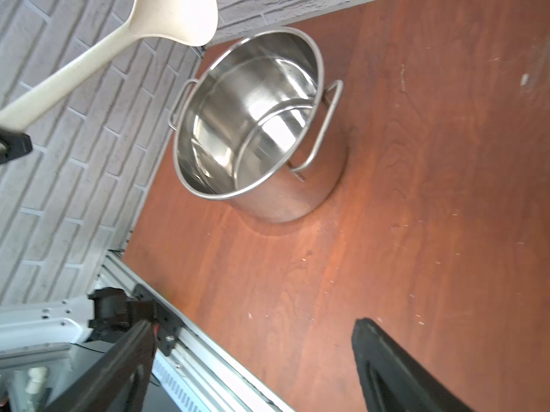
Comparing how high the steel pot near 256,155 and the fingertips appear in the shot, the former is higher.
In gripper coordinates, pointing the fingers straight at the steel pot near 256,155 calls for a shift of 0.3 cm to the left and 5.2 cm down.
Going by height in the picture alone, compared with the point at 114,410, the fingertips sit higher.
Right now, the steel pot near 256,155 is 43.8 cm from the gripper tips.
